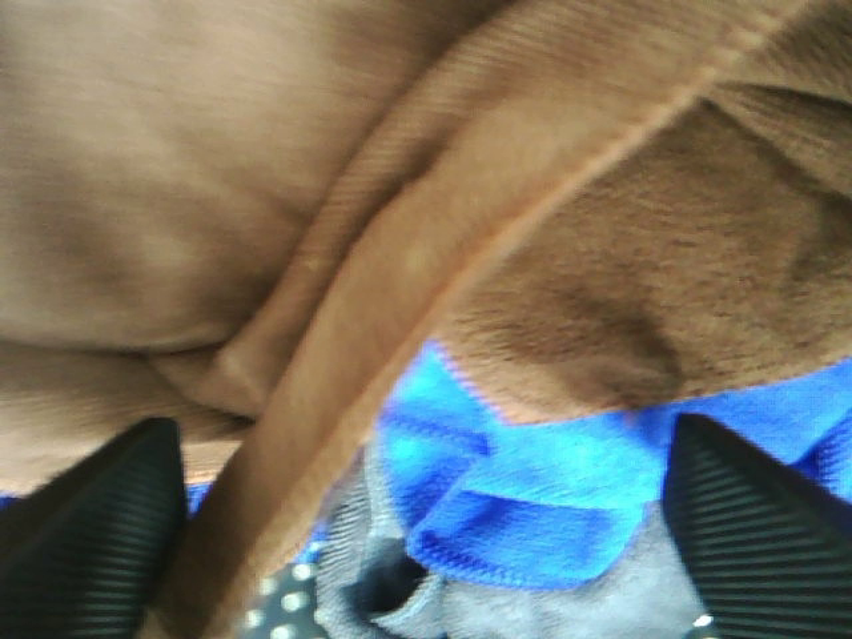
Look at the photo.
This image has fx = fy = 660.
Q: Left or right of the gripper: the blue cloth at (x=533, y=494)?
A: That's right.
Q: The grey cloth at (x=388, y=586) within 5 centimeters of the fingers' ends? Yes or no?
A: No
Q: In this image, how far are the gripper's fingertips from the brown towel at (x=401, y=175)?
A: It measures 2.1 inches.
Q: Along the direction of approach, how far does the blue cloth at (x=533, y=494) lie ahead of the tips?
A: 0.9 inches more.
